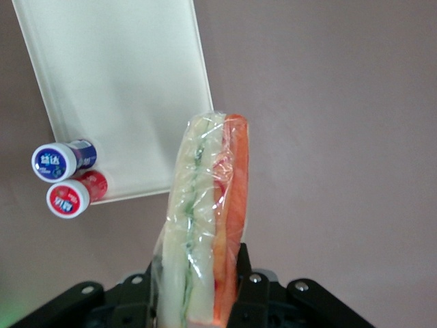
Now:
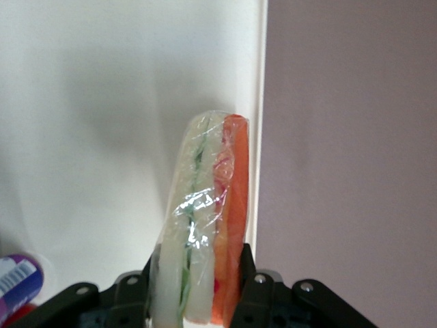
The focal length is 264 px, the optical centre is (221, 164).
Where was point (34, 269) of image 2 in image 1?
[90, 145]
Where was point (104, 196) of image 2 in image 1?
[120, 93]
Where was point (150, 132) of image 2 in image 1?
[137, 47]
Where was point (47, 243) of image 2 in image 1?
[93, 130]
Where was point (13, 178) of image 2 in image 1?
[67, 93]
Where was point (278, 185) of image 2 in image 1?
[220, 63]
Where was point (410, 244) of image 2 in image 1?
[313, 85]
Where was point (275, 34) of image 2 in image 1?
out of view
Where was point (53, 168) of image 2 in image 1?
[88, 82]
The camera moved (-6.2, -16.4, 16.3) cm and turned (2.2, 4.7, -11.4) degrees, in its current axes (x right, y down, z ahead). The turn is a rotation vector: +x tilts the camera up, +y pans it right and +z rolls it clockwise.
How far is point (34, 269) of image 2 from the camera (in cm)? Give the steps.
Same point in image 1: (90, 145)
Lens distortion: small
Without the rotation = (90, 145) rotated by (-2.2, -4.7, 11.4) degrees = (68, 126)
Shift in y = 126 - 269 = -143 px
Pixels from centre = 126 - 164 = -38 px
Depth = (focal length * move down - pixels from centre * move ahead) / shift = (264 * (-16.4) - (-38) * 16.3) / (-143) = (-4329.6 - (-619.4)) / (-143) = -3710.2 / (-143) = 25.9 cm
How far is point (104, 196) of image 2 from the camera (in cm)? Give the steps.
Same point in image 1: (120, 93)
Lens distortion: small
Without the rotation = (120, 93) rotated by (-2.2, -4.7, 11.4) degrees = (111, 80)
Shift in y = 80 - 196 = -116 px
Pixels from centre = 80 - 164 = -84 px
Depth = (focal length * move down - pixels from centre * move ahead) / shift = (264 * (-16.4) - (-84) * 16.3) / (-116) = (-4329.6 - (-1369.2)) / (-116) = -2960.4 / (-116) = 25.5 cm
